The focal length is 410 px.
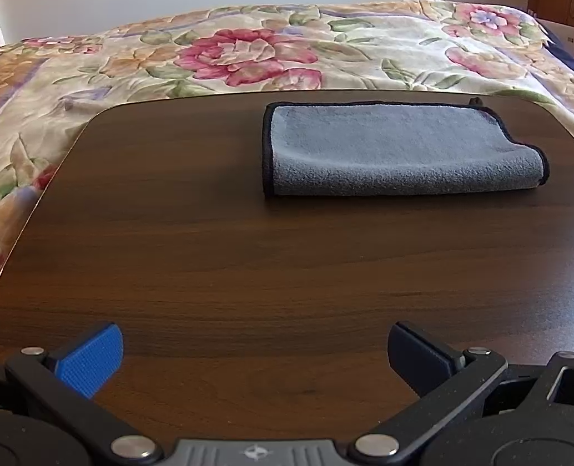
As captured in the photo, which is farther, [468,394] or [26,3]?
[26,3]

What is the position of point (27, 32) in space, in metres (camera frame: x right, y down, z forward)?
(-1.183, -0.935, 1.468)

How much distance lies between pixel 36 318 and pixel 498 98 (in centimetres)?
63.7

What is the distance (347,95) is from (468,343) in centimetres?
37.3

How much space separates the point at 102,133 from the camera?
0.478m

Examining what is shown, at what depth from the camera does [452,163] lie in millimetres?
371

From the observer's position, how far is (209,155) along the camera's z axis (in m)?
0.429

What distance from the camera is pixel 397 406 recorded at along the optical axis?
0.751 feet

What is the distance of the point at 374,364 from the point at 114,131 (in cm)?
41.4

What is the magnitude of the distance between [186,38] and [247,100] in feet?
1.273

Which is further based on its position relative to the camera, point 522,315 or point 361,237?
point 361,237

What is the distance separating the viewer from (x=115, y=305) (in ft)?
0.940

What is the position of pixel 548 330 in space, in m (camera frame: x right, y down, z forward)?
(0.198, 0.073, 0.260)

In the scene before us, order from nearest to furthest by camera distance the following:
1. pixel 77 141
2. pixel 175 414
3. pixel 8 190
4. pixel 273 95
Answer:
pixel 175 414 → pixel 8 190 → pixel 77 141 → pixel 273 95

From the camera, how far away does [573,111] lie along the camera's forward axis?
55.1 cm

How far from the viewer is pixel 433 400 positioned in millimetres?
76

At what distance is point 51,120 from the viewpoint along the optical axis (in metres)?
0.537

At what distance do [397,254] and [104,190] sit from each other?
0.289 m

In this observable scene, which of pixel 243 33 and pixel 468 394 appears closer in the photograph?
pixel 468 394

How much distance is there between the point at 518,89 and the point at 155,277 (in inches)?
23.83

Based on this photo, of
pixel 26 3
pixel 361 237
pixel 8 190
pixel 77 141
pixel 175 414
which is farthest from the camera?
pixel 26 3

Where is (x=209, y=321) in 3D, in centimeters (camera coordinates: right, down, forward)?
(-5.3, 6.1, 27.7)

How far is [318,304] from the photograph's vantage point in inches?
11.31
